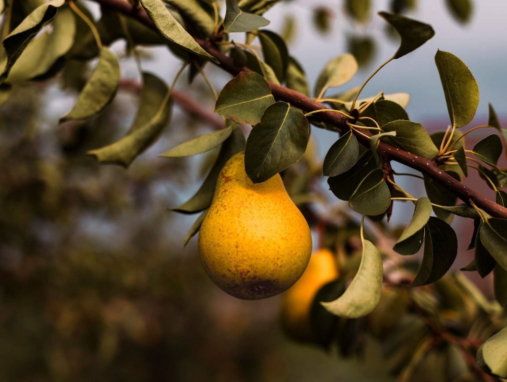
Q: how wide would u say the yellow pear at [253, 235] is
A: Looks like 0.065 meters.
